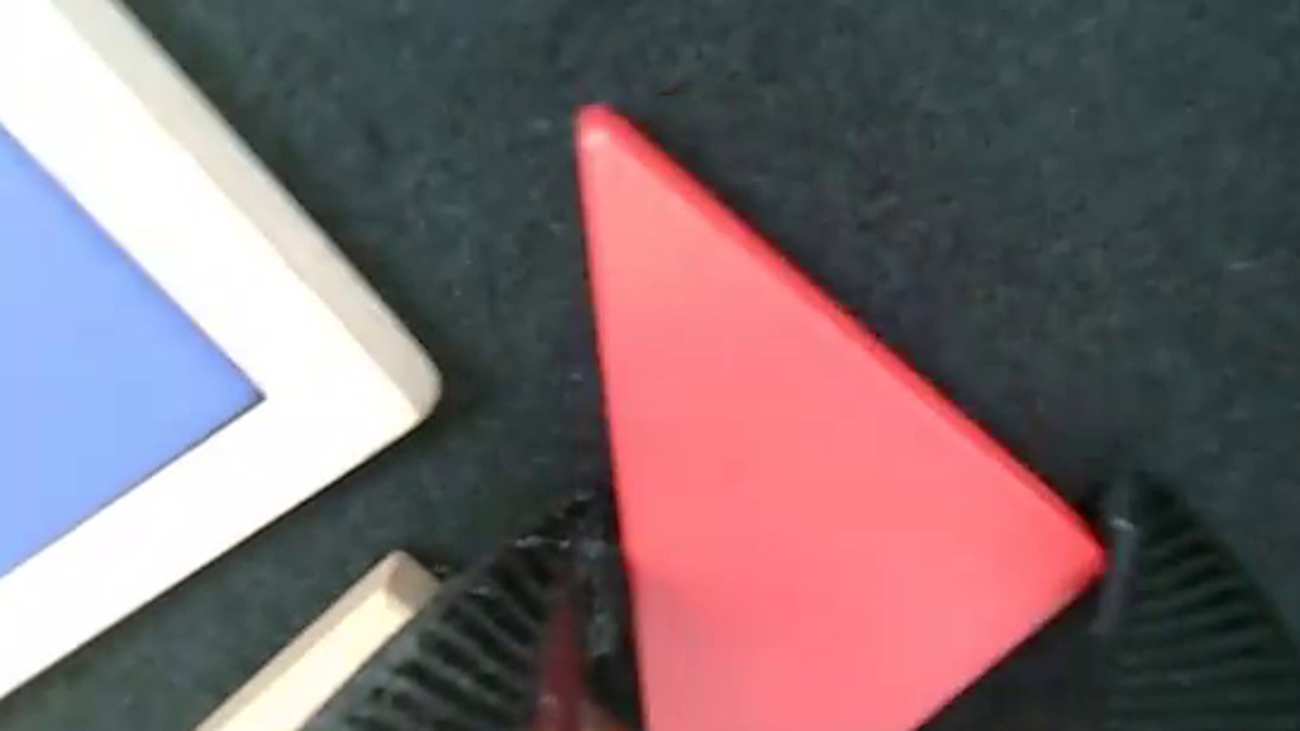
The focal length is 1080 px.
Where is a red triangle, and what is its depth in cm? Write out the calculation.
Location: (839, 548)
Opposite edges: (621, 514), (1023, 467)
Span in pixels = sqrt((1023 - 621)**2 + (514 - 467)**2) = 405 px
Physical span ~ 3.9 cm
Distance from the camera = focal length * physical span / span in pixels = 1080 * 3.9 / 405 = 10.4 cm
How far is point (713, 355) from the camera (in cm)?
9.7
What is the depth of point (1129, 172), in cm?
9.9
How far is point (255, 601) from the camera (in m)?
0.117
